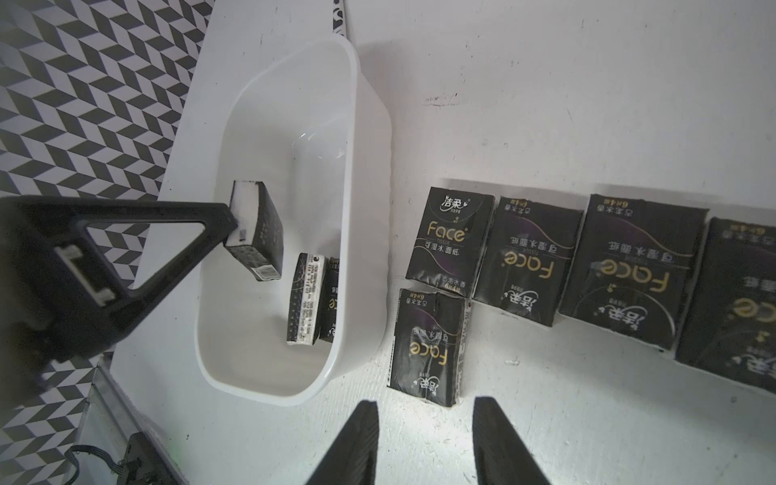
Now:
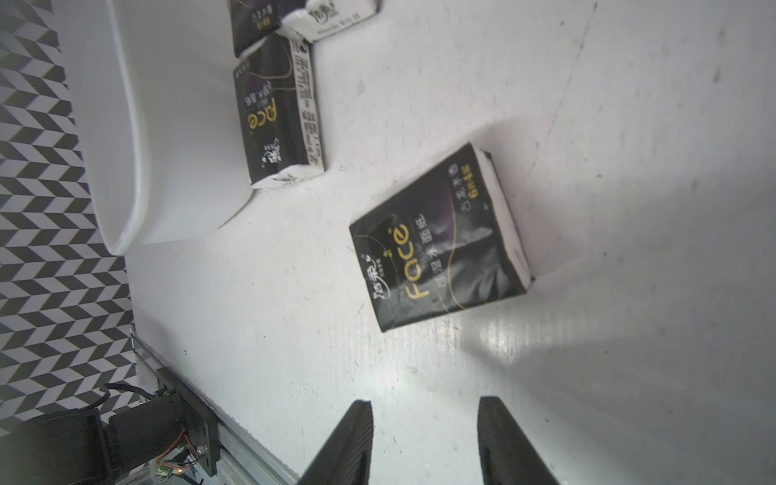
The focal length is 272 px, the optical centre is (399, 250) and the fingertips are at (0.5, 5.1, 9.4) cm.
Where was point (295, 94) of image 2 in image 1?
[459, 346]
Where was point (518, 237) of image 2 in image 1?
out of view
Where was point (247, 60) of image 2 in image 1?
[424, 296]
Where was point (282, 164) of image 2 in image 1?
[436, 399]
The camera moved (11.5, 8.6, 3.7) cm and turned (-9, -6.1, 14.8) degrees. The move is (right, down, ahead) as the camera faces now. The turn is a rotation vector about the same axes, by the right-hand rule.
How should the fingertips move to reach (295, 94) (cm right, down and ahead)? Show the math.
In image 1: (459, 346)
Lens distortion: small
Corrected for the turn = (459, 346) rotated by (9, 6.1, -14.8) degrees = (504, 281)
Parallax in x = 504 - 295 = 209 px
Pixels from centre = 504 - 399 = 105 px
Depth = (focal length * move right - pixels from centre * move ahead) / parallax = (272 * 11.5 - 105 * 3.7) / 209 = (3128 - 388.5) / 209 = 2739.5 / 209 = 13.1 cm
Right of the camera: about -5.1 cm
Down from the camera: about -7.0 cm
From the fingertips = (right, down, depth) - fingertips = (-5.1, -7.0, 13.1) - (0.5, 5.1, 9.4) = (-5.6, -12.1, 3.7) cm
Between the fingers? no
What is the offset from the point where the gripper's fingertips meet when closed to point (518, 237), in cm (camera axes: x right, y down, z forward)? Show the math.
In image 1: out of view, so can't triangulate
Estimated depth: about 9.3 cm
Right of the camera = (x - centre x) * depth / focal length = (518 - 399) * 9.3 / 272 = 4.1 cm
Down from the camera = (y - centre y) * depth / focal length = (237 - 250) * 9.3 / 272 = -0.4 cm
From the fingertips = (right, down, depth) - fingertips = (4.1, -0.4, 9.3) - (0.5, 5.1, 9.4) = (3.6, -5.5, -0.1) cm
Between the fingers? no
